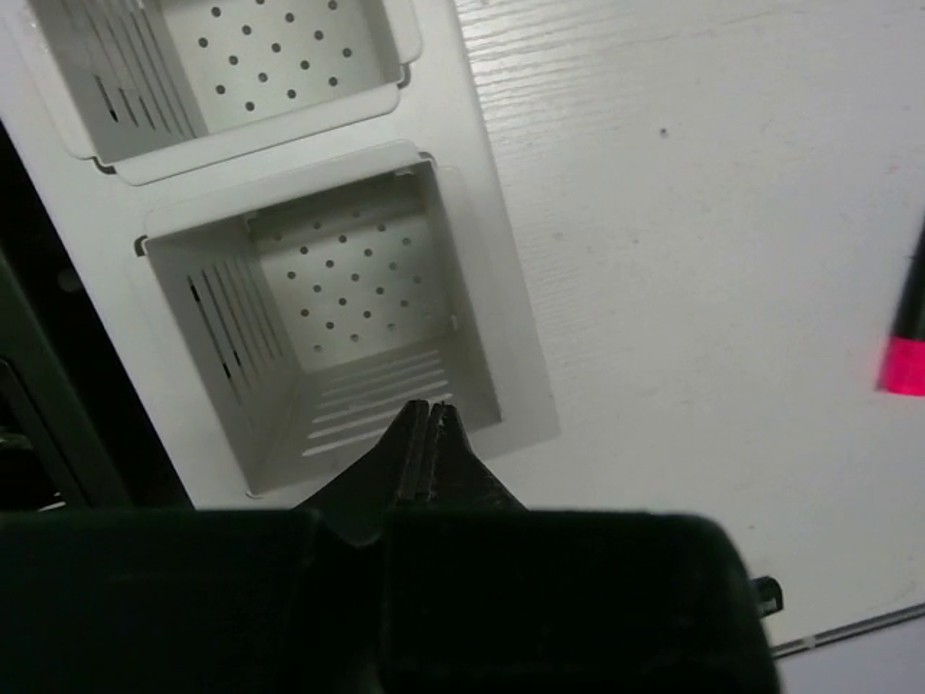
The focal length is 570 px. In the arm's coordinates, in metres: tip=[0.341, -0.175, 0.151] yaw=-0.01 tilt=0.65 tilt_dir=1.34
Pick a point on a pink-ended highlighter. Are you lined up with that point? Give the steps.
Pink-ended highlighter: pixel (904, 365)
Where the gripper would land if it went straight down: (400, 325)
Offset right in the image ≈ 0.281 m
Offset up in the image ≈ -0.032 m
Image right, in the arm's axes = (cos(yaw), sin(yaw)) = (cos(-0.01), sin(-0.01)) = (1.000, -0.010)
Image up, in the arm's axes = (-sin(yaw), cos(yaw)) = (0.010, 1.000)
Move = offset right · image right + offset up · image up = 0.281 · (1.000, -0.010) + (-0.032) · (0.010, 1.000) = (0.281, -0.035) m
Goal = tip + move = (0.341, -0.175) + (0.281, -0.035) = (0.622, -0.210) m
Distance to move = √(0.281² + (-0.035)²) = 0.283 m
Lined up (within 0.02 m)? 0.283 ≥ 0.02, so no
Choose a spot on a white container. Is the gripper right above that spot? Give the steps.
White container: pixel (152, 86)
Where the gripper would land if it went straight down: (400, 325)
Offset right in the image ≈ -0.083 m
Offset up in the image ≈ 0.092 m
Image right, in the arm's axes = (cos(yaw), sin(yaw)) = (cos(-0.01), sin(-0.01)) = (1.000, -0.010)
Image up, in the arm's axes = (-sin(yaw), cos(yaw)) = (0.010, 1.000)
Move = offset right · image right + offset up · image up = -0.083 · (1.000, -0.010) + 0.092 · (0.010, 1.000) = (-0.082, 0.093) m
Goal = tip + move = (0.341, -0.175) + (-0.082, 0.093) = (0.259, -0.082) m
Distance to move = √((-0.082)² + 0.093²) = 0.124 m
Lined up (within 0.02 m)? 0.124 ≥ 0.02, so no
